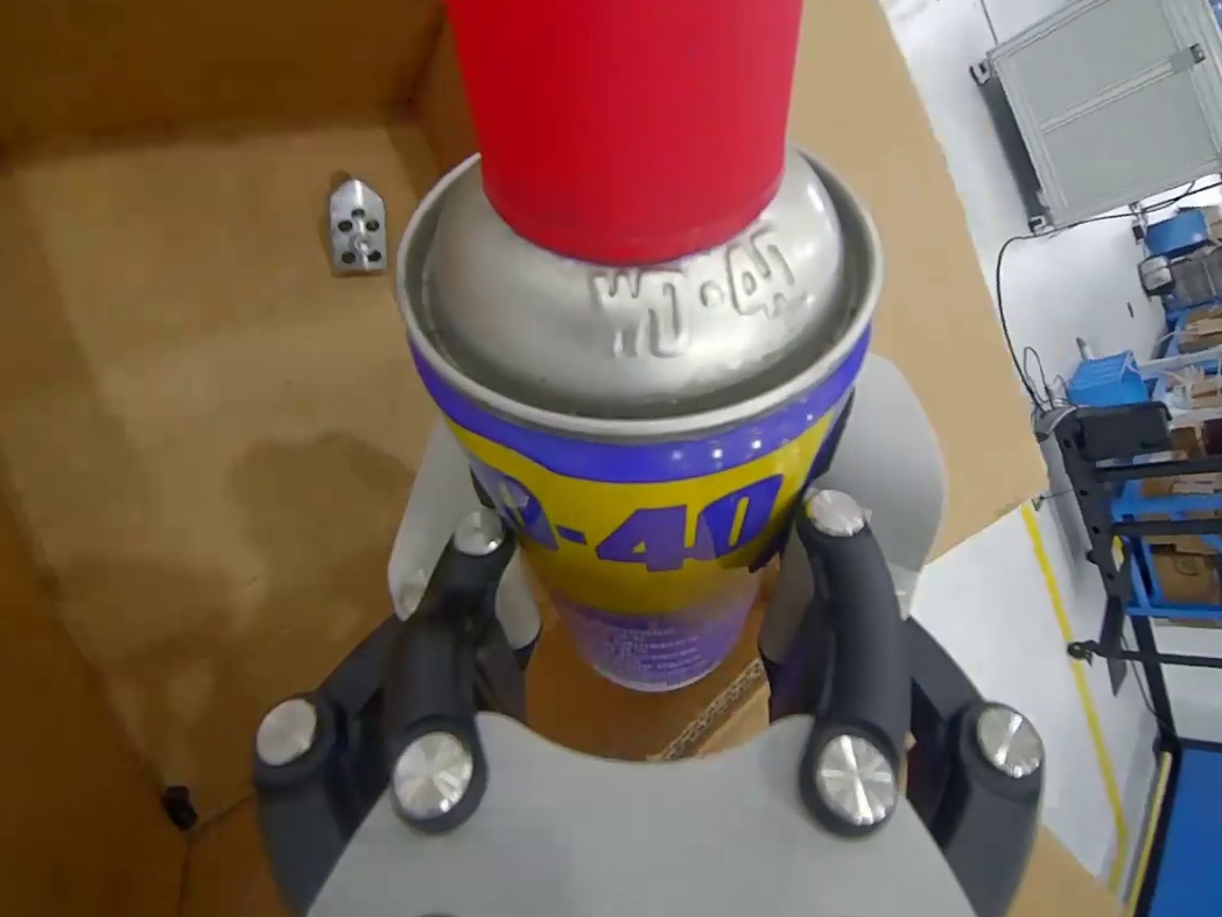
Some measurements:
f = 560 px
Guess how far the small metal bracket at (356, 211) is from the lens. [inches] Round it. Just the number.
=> 10
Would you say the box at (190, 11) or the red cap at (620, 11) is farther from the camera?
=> box
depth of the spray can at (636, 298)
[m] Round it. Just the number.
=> 0.06
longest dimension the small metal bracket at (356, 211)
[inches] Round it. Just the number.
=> 2
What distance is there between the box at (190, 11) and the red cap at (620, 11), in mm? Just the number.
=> 245
